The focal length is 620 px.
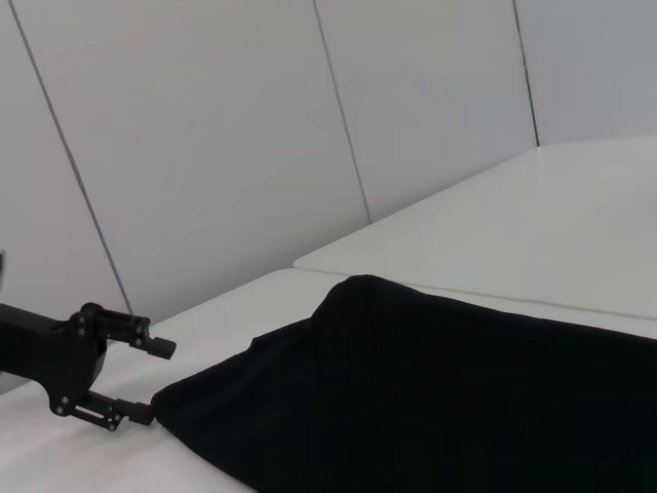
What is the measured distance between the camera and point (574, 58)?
3.373 ft

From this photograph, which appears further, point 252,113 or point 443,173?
point 443,173

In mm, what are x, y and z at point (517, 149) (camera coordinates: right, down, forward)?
(332, -179, 1129)

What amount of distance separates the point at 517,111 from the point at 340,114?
14.31 inches

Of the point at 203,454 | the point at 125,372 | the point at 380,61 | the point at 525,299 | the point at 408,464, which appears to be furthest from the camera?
the point at 380,61

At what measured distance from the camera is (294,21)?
89.1cm

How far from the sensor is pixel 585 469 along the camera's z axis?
12.63 inches

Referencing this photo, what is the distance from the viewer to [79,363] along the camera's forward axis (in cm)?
47.5

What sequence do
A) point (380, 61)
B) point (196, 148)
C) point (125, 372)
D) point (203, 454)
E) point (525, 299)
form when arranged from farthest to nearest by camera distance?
point (380, 61) > point (196, 148) > point (125, 372) > point (525, 299) > point (203, 454)

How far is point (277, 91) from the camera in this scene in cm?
89.0

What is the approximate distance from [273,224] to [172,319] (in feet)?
0.712

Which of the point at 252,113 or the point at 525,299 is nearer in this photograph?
the point at 525,299

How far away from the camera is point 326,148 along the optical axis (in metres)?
0.940

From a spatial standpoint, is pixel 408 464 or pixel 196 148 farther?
pixel 196 148

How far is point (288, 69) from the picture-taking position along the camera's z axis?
0.895 meters

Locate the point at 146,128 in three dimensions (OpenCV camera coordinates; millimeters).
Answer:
(-242, -154, 805)

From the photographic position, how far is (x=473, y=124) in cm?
107.4

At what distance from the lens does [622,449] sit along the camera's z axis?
0.329 metres

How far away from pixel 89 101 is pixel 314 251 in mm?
352

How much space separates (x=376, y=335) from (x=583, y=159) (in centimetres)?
58.9

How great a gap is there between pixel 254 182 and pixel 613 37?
0.594 meters

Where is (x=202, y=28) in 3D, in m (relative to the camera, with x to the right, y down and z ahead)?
(-0.174, -0.291, 0.828)

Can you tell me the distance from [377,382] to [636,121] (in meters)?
0.746
